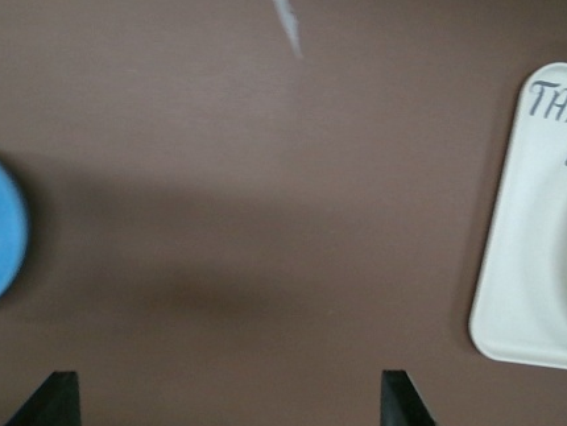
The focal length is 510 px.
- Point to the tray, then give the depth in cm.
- (x=536, y=261), 47 cm
